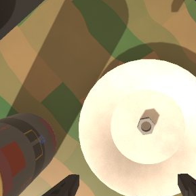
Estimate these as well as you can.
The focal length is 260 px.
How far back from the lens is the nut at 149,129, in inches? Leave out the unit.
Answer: 10.4
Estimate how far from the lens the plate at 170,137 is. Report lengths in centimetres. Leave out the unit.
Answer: 26.8
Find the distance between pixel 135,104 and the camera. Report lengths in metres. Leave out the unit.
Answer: 0.270
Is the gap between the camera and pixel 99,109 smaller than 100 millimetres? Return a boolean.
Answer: False
